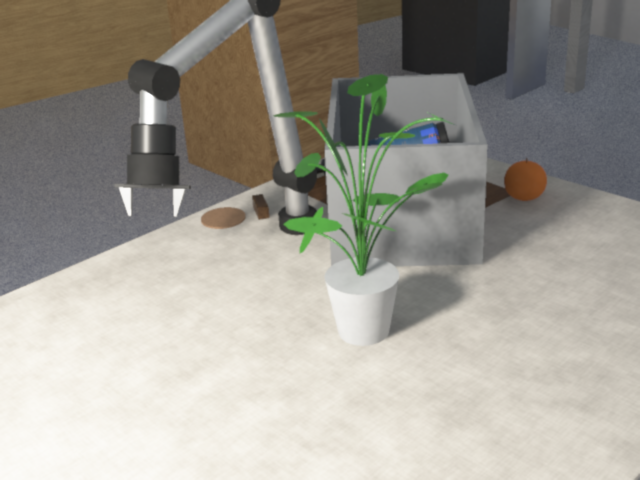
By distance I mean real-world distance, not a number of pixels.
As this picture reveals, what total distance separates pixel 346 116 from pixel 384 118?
0.077m

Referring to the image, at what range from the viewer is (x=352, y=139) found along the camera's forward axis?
5.790 feet

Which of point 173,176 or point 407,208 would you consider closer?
point 173,176

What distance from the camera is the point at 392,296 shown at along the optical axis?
1.248 metres

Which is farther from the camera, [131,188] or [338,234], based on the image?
[338,234]

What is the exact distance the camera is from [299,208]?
62.63 inches

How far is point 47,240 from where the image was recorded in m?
3.306

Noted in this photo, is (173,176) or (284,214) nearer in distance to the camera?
(173,176)

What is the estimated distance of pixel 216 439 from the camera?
1.109 meters

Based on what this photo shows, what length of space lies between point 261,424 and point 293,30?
2.442 m

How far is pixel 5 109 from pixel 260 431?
4.120 m

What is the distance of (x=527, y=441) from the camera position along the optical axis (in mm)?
1075

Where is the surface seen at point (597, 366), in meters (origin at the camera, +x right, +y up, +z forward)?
(0.390, -0.178, 1.202)

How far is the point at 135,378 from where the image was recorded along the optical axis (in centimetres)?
123.5

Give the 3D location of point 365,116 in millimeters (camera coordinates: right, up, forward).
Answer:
(93, 251, 1740)

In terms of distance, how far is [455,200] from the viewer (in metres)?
1.414

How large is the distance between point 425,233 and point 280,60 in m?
0.380
